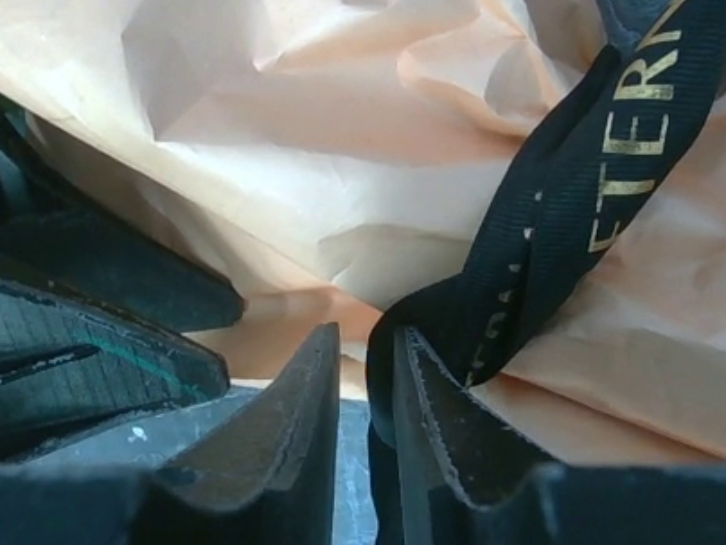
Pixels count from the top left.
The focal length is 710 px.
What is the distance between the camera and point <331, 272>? 14.6cm
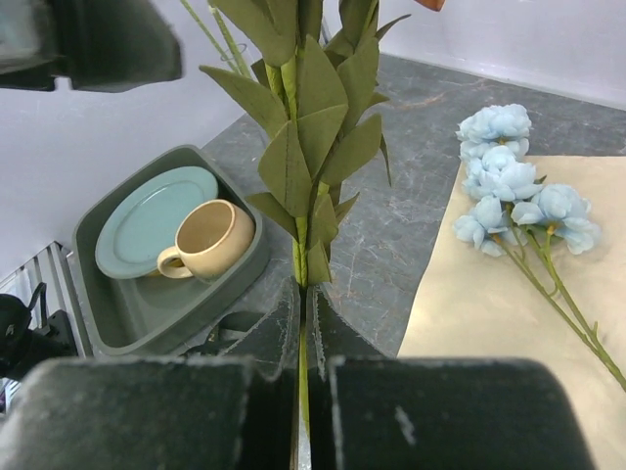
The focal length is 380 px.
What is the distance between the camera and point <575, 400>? 30.7cm
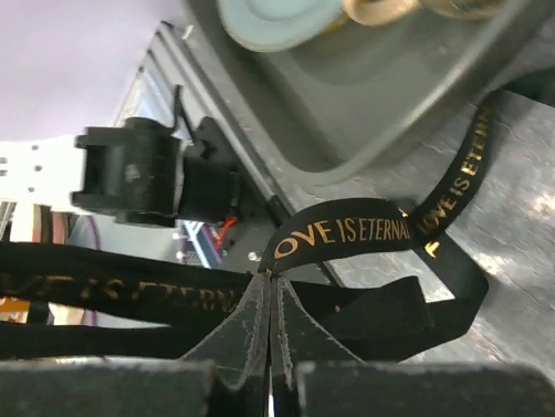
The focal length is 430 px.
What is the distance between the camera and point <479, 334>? 26.3cm
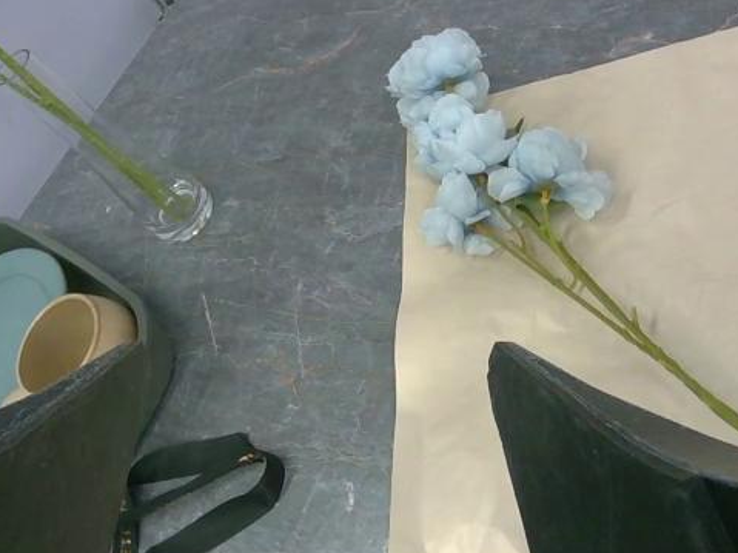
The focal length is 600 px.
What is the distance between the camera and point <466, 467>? 38.1cm
